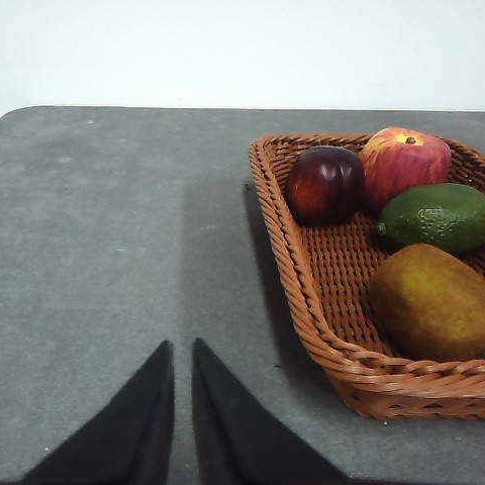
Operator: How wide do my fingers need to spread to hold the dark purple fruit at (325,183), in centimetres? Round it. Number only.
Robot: 6
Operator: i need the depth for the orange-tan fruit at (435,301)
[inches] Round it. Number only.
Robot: 10
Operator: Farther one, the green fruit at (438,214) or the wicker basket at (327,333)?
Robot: green fruit
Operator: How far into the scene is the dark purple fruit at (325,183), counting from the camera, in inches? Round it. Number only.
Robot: 14
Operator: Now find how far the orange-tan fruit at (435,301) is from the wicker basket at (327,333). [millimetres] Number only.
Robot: 81
